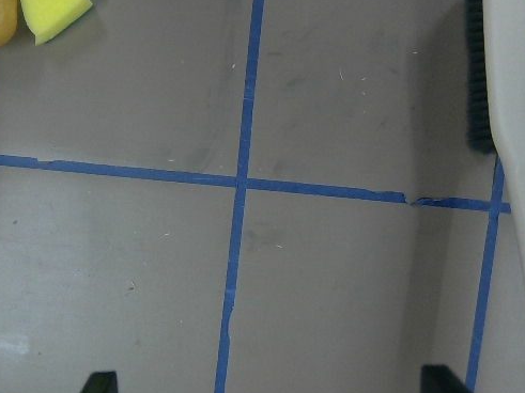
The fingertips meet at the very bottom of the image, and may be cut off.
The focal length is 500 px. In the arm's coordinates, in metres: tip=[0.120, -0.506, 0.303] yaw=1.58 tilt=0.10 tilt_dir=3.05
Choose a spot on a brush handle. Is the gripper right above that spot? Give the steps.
Brush handle: at (508, 1)
Where the gripper would land: (242, 261)
Error right in the picture ≈ 0.218 m
Error up in the picture ≈ 0.213 m
Picture right, in the arm's axes = (cos(yaw), sin(yaw)) = (cos(1.58), sin(1.58)) = (-0.009, 1.000)
Picture up, in the arm's axes = (-sin(yaw), cos(yaw)) = (-1.000, -0.009)
Move = error right * picture right + error up * picture up = 0.218 * (-0.009, 1.000) + 0.213 * (-1.000, -0.009) = (-0.215, 0.216) m
Target = tip + move = (0.120, -0.506) + (-0.215, 0.216) = (-0.095, -0.290) m
Length of the move = sqrt((-0.215)^2 + 0.216^2) = 0.305 m
Lined up (within 0.02 m)? 0.305 >= 0.02, so no
